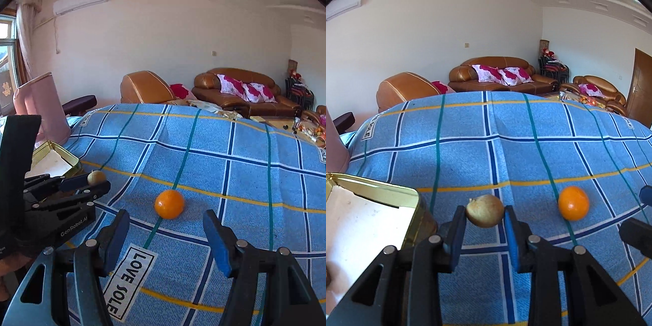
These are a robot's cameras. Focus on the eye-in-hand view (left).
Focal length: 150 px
Query: To grasp the orange at column 170, row 204, what opening width is needed? Give it in cm.
Result: around 3.9 cm
Query: How far is the orange at column 170, row 204 from where the picture was taken? Give it in cm.
Result: around 18.6 cm
